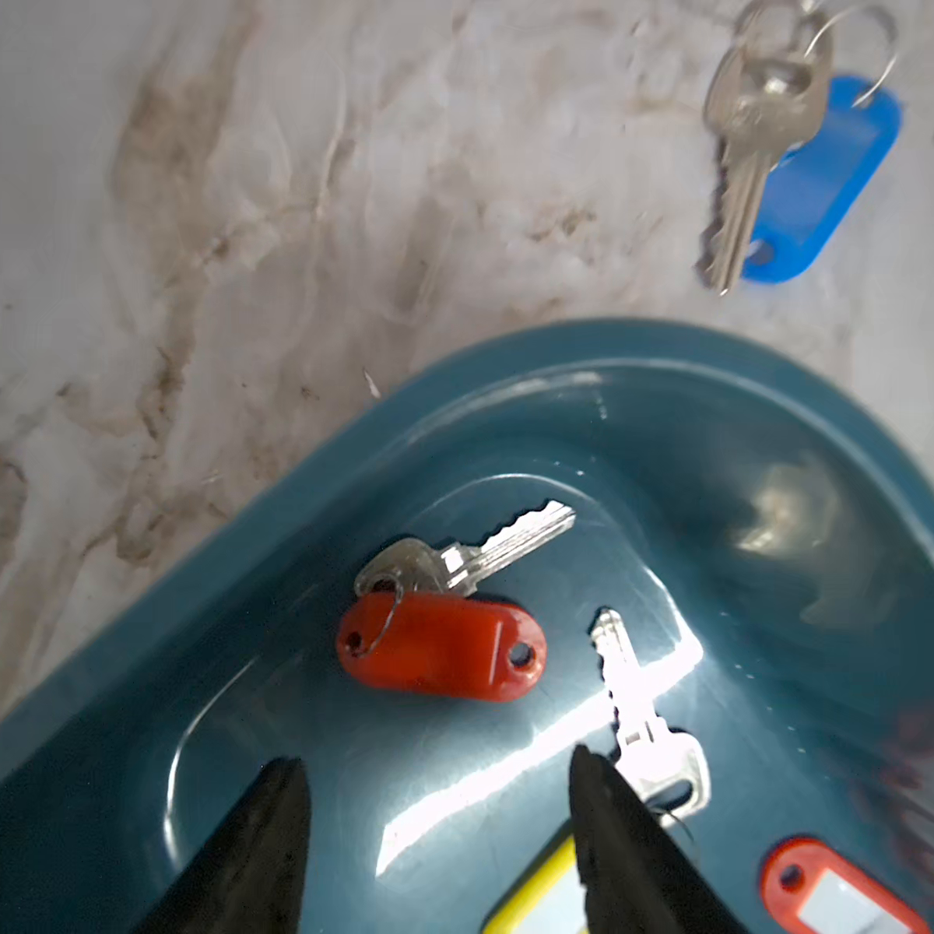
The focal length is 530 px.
If you read the image row by row starting at the top edge, which of the white tag near (832, 900) or the red tag near (458, 647) comes up first? Format: JSON
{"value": "the red tag"}

Pulling a string tight with the blue tag near (821, 177) as the anchor and the silver key near (412, 566) as the far end, which way does it stretch in the image, right or left? Format: JSON
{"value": "left"}

In image coordinates where x increases rightward, what sign, negative or positive, does the horizontal displacement from the blue tag near (821, 177) to the red tag near (458, 647) have? Format: JSON
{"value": "negative"}

Which of the red tag near (458, 647) or the white tag near (832, 900) sits with a smaller gap to the image's upper border? Format: JSON
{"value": "the red tag"}

Which side of the white tag near (832, 900) needs a block so the silver key near (412, 566) can't slide sideways into it, left or right, from the camera's view? Format: JSON
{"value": "left"}

Is the x-value of the red tag near (458, 647) larger than that of the white tag near (832, 900) in the image? Format: JSON
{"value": "no"}

